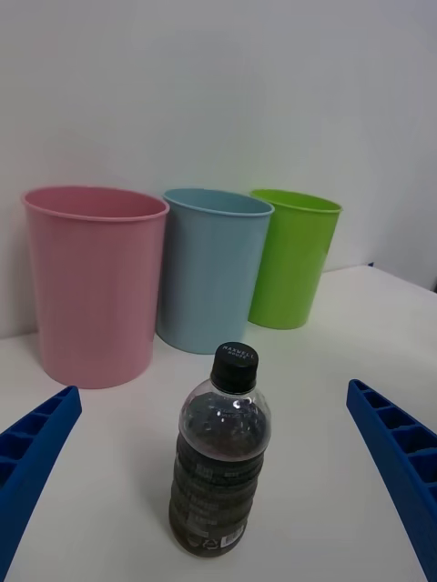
Question: What's the actual width across the PET bottle?
Answer: 6.6 centimeters

Question: What's the distance to the PET bottle from the camera position?
Answer: 24.1 centimeters

